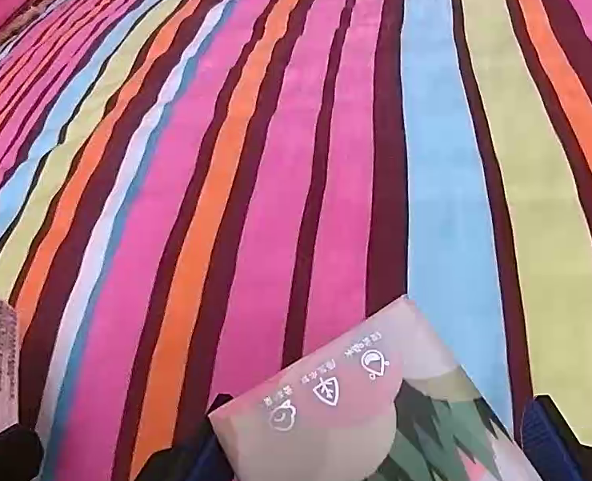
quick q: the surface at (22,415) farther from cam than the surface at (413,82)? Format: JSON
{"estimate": false}
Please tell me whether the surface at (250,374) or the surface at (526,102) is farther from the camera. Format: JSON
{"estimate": "surface at (526,102)"}
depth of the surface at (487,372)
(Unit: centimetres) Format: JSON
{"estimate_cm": 13.9}
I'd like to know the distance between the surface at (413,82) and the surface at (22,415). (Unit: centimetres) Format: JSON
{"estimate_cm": 24.7}
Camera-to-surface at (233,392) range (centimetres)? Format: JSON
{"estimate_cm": 16.1}
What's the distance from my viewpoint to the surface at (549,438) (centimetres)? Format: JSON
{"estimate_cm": 8.3}
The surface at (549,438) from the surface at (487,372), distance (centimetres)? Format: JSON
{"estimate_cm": 5.7}
